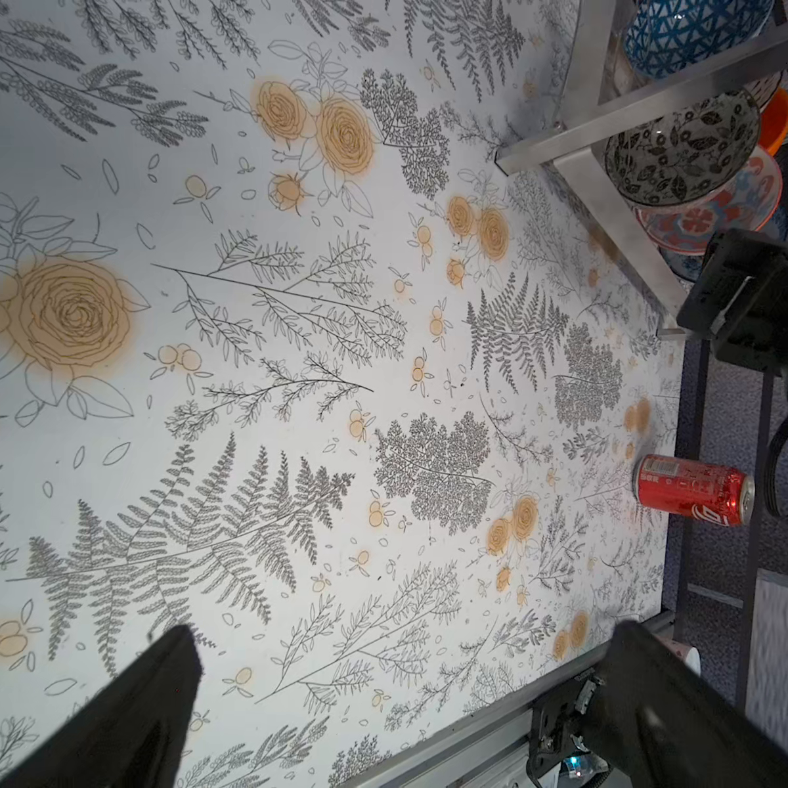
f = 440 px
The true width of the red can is 6.1 cm.
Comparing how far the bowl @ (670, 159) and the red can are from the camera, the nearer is the bowl.
